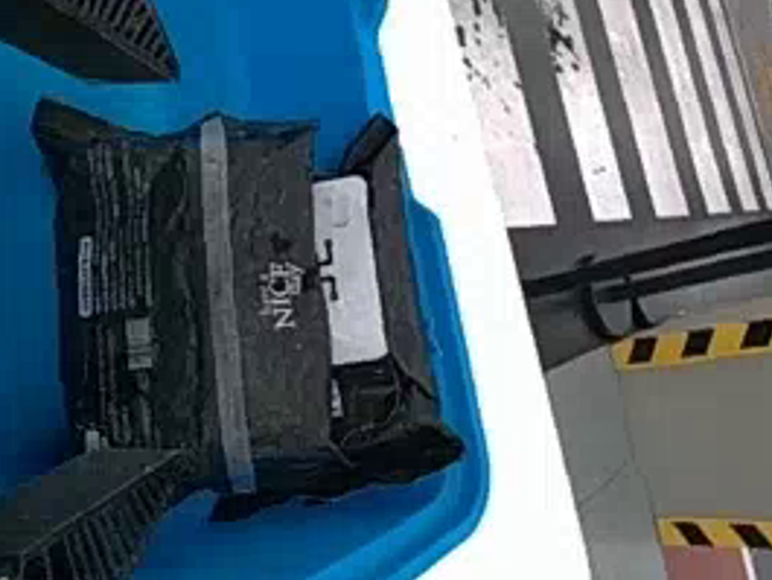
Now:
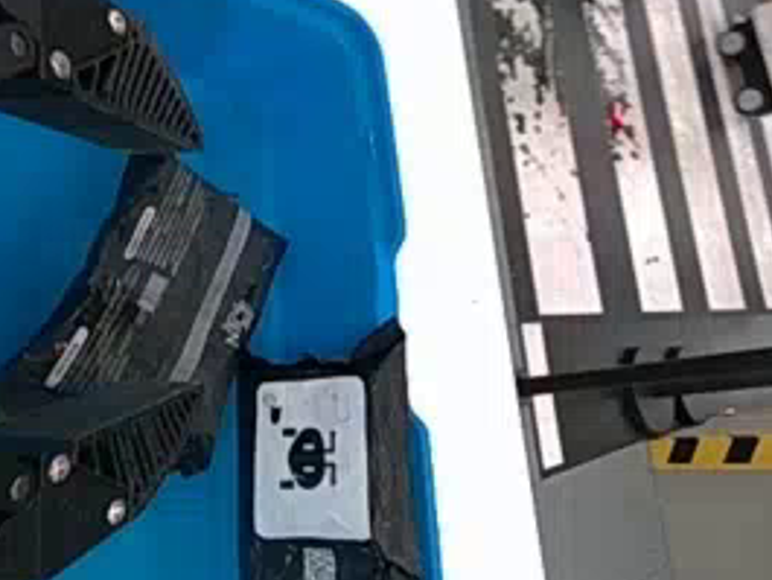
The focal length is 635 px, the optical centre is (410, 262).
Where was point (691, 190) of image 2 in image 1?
[631, 100]
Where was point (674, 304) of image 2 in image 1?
[623, 212]
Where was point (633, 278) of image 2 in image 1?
[583, 188]
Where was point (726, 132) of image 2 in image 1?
[660, 41]
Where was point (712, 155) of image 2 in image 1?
[648, 65]
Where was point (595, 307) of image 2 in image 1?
[549, 219]
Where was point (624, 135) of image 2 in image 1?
[564, 46]
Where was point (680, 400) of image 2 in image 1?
[635, 303]
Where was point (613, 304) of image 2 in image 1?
[565, 216]
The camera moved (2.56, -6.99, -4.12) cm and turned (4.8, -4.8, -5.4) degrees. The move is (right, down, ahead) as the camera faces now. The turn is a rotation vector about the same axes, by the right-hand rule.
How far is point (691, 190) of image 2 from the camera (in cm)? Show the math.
Match in image 1: (631, 100)
Lens distortion: small
With the camera's turn undone = (631, 100) rotated by (-4.8, 4.8, 5.4) degrees = (700, 175)
Parallax in y = 175 - 190 = -15 px
Pixels from centre = 175 - 262 = -87 px
Depth = (focal length * move down - pixels from centre * move ahead) / parallax = (635 * (-6.99) - (-87) * (-4.12)) / (-15) = (-4438.65 - 358.44) / (-15) = -4797.09 / (-15) = 319.8 cm
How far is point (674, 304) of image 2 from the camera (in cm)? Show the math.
Match in image 1: (623, 212)
Lens distortion: small
With the camera's turn undone = (623, 212) rotated by (-4.8, 4.8, 5.4) degrees = (685, 288)
Parallax in y = 288 - 304 = -16 px
Pixels from centre = 288 - 262 = 26 px
Depth = (focal length * move down - pixels from centre * move ahead) / parallax = (635 * (-6.99) - 26 * (-4.12)) / (-16) = (-4438.65 - (-107.12)) / (-16) = -4331.53 / (-16) = 270.7 cm
